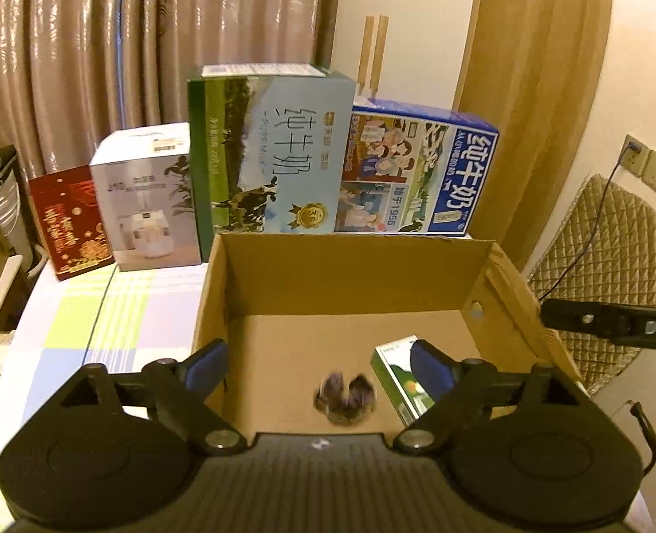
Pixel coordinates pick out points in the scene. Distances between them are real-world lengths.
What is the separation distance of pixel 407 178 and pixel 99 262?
0.509 metres

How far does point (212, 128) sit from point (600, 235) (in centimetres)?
89.6

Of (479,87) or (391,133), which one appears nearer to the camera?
(391,133)

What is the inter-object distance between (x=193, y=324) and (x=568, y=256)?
0.907m

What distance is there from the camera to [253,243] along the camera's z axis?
1.107ft

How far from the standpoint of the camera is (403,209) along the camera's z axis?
0.555 m

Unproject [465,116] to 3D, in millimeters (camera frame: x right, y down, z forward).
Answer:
(244, -264, 507)

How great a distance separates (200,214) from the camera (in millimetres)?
418

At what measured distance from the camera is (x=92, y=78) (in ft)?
2.830

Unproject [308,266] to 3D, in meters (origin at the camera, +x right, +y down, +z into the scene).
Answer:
(-0.021, 0.000, 0.366)

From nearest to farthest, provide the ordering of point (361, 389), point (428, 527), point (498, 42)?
point (428, 527), point (361, 389), point (498, 42)

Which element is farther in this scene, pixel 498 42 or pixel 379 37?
pixel 379 37

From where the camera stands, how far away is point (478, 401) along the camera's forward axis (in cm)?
7.4

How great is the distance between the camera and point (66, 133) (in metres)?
0.961

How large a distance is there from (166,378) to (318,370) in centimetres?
29.8

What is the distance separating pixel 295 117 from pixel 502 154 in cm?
52.5

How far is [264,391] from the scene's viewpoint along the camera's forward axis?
33.7 centimetres

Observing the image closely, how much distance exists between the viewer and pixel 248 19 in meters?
0.941

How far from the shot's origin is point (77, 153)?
3.430 feet

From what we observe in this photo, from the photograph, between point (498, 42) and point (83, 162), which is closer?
point (498, 42)

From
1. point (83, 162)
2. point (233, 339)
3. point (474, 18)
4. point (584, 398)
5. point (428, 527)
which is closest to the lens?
point (428, 527)

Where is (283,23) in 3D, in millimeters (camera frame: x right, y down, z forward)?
(-169, -935, 1017)

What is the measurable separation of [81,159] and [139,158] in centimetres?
115.0
